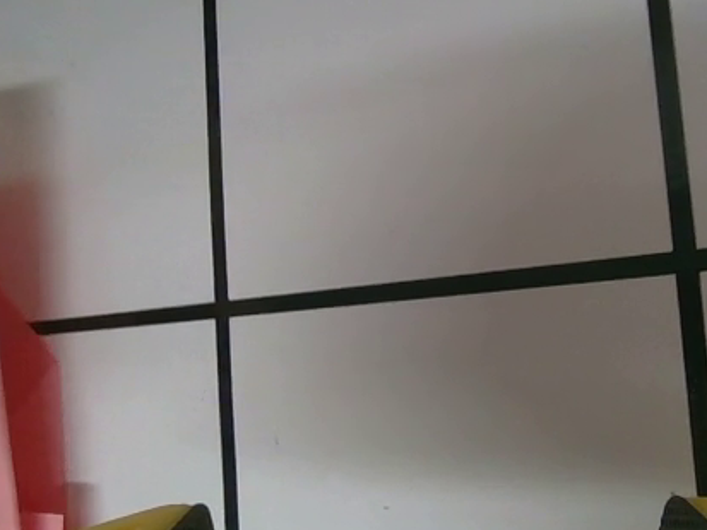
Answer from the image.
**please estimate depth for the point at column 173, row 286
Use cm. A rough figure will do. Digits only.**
17

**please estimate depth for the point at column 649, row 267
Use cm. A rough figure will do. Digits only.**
11

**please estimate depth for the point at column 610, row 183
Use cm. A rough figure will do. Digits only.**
12

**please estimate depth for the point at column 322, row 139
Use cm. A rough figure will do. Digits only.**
15

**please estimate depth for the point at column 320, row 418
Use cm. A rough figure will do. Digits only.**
14

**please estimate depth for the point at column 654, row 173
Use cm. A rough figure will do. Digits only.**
11

